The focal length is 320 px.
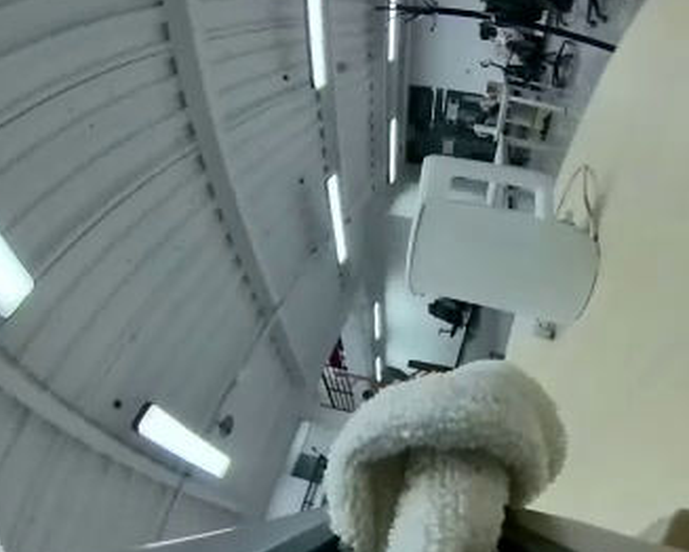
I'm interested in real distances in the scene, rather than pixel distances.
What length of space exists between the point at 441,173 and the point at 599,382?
0.315 meters

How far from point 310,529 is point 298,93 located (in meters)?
3.677

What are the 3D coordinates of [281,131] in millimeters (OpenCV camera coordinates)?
(-623, -1365, 3070)

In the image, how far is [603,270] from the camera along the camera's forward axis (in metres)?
0.300

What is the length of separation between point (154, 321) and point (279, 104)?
2.144m

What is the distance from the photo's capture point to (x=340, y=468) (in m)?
0.069

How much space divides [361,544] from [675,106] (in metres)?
0.395

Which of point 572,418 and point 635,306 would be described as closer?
point 635,306

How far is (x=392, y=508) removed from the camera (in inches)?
2.63

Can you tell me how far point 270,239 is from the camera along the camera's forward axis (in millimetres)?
3195

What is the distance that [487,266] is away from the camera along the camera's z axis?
376 millimetres

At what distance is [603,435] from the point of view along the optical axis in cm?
20.7

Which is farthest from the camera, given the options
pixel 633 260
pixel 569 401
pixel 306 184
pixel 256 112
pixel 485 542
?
pixel 306 184

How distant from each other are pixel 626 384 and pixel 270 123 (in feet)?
10.620

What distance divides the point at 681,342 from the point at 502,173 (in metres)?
0.293

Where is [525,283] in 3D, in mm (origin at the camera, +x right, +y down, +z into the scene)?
(225, 3, 360)

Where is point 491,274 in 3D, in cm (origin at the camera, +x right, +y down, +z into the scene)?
(18.4, -0.6, 37.7)

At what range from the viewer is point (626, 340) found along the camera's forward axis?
21.8 centimetres

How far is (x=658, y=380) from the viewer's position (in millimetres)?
157

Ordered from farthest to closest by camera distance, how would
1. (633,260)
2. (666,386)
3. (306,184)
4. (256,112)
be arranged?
(306,184), (256,112), (633,260), (666,386)

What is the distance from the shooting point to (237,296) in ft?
9.590

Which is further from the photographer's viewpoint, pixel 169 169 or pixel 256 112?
pixel 256 112

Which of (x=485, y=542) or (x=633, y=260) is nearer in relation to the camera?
(x=485, y=542)
